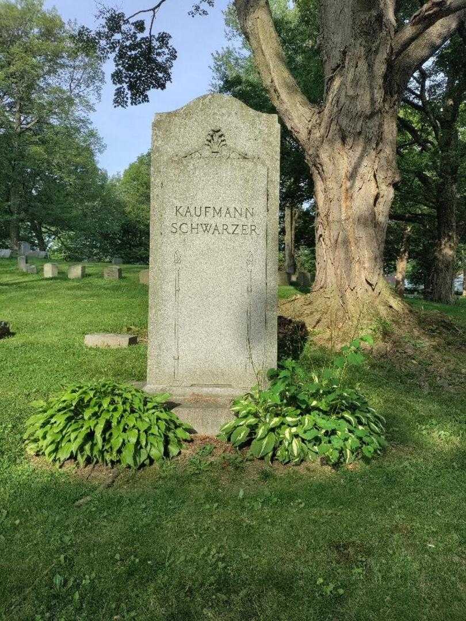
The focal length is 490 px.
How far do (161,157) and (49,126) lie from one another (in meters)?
39.1

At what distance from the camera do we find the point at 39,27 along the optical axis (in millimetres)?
38375

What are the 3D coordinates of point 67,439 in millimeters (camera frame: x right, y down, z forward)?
(-1416, 1101, 4180)

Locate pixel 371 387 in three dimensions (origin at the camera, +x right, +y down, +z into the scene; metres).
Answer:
(1.85, 1.03, 6.52)

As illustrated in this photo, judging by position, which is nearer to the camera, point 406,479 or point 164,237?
point 406,479

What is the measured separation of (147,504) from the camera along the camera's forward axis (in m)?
3.57

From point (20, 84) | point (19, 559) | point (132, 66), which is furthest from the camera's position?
point (20, 84)

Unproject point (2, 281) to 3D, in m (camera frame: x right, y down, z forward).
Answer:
(-8.28, -1.04, 17.50)

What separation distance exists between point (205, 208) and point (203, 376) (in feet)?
6.05

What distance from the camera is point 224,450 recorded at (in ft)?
14.8

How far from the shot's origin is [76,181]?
1608 inches

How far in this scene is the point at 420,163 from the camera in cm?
1775

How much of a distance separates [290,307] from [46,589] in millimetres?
7190

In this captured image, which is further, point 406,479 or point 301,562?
point 406,479

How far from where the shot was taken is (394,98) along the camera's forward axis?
28.4 ft

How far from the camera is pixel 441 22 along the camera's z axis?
28.3 ft

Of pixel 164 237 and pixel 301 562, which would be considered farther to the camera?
pixel 164 237

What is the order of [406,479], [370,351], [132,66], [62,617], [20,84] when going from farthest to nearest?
1. [20,84]
2. [132,66]
3. [370,351]
4. [406,479]
5. [62,617]

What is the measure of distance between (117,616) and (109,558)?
491 mm

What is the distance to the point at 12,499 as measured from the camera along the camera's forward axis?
362 cm

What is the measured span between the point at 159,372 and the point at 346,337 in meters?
3.87

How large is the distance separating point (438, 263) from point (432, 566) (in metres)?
18.2

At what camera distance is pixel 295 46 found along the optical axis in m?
21.4
